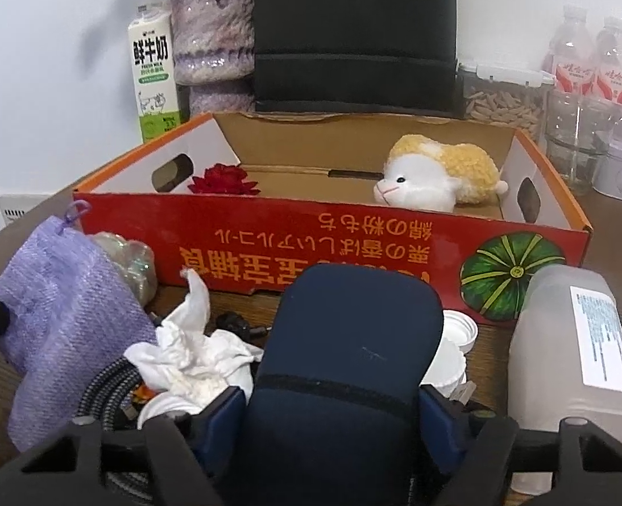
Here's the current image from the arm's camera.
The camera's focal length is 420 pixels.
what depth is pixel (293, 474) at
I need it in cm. 11.8 cm.
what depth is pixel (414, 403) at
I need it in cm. 12.6 cm.
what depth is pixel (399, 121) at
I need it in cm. 40.5 cm.
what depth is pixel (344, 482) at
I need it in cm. 11.6 cm.
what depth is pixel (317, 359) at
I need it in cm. 13.7 cm.
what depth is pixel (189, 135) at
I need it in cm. 40.4 cm.
